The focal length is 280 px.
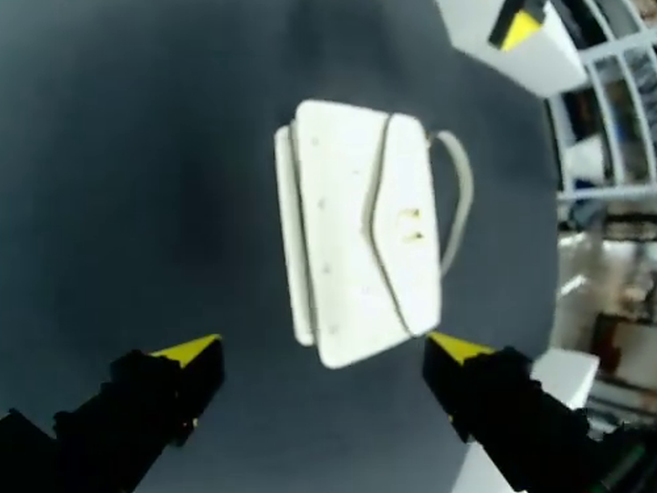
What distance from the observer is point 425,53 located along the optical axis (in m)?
0.298

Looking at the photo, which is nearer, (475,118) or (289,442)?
(289,442)

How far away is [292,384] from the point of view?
24.4 cm

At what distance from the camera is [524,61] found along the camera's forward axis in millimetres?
321

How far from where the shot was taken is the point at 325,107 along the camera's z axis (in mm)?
190

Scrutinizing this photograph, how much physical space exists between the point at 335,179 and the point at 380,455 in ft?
1.154

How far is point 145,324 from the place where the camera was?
0.193 meters

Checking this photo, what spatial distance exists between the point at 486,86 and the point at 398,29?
0.182 metres

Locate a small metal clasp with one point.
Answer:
[409, 221]

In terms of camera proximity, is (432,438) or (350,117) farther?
(432,438)

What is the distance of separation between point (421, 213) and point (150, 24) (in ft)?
1.102

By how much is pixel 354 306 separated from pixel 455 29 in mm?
434

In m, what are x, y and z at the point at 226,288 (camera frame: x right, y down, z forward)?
(-0.085, 0.036, 0.220)

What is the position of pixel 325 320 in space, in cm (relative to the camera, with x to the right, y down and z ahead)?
(-0.2, 5.2, 19.4)

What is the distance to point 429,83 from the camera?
0.299m

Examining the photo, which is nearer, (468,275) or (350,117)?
(350,117)

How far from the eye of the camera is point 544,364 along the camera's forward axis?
43.1 cm

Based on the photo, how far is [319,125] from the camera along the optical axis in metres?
0.189
